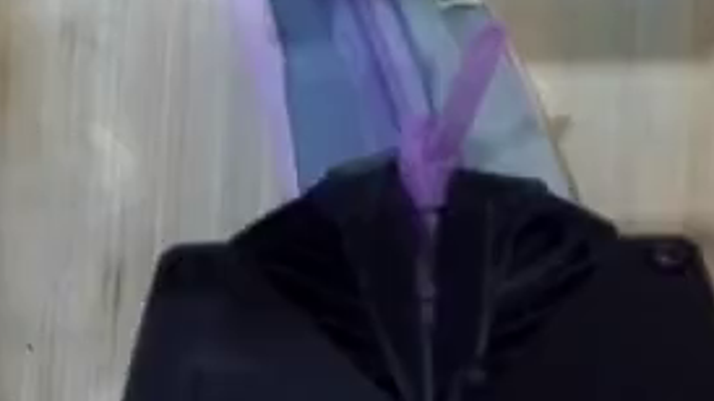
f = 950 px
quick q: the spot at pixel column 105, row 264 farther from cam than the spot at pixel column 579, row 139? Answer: yes
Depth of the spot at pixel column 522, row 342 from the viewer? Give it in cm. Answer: about 14.5 cm
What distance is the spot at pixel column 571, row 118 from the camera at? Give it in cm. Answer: about 31.1 cm
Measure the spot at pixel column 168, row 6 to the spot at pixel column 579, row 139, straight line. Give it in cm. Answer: about 15.6 cm
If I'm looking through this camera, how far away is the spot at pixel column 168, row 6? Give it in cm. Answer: about 34.9 cm
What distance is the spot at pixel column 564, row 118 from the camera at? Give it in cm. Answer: about 31.1 cm
